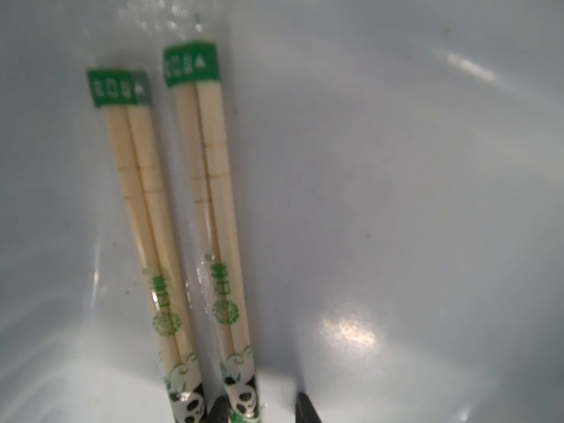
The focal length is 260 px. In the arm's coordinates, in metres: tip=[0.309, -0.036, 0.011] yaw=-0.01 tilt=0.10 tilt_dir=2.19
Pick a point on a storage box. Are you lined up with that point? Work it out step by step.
Storage box: pixel (417, 241)
Spot straight below the gripper: (262, 391)
Error right in the image ≈ 0.039 m
Error up in the image ≈ 0.057 m
Image right, in the arm's axes = (cos(yaw), sin(yaw)) = (cos(-0.01), sin(-0.01)) = (1.000, -0.010)
Image up, in the arm's axes = (-sin(yaw), cos(yaw)) = (0.010, 1.000)
Move = error right · image right + error up · image up = 0.039 · (1.000, -0.010) + 0.057 · (0.010, 1.000) = (0.040, 0.057) m
Goal = tip + move = (0.309, -0.036) + (0.040, 0.057) = (0.349, 0.021) m
Distance to move = √(0.040² + 0.057²) = 0.070 m
Lined up (within 0.02 m)? 0.070 ≥ 0.02, so no
